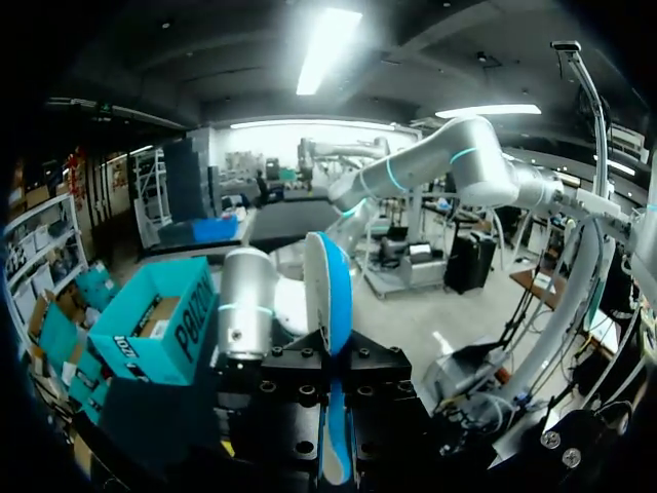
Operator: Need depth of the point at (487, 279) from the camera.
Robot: 223 cm
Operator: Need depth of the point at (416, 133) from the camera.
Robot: 450 cm
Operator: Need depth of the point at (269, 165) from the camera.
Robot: 415 cm
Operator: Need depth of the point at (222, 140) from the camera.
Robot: 406 cm
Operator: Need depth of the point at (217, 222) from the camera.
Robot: 134 cm
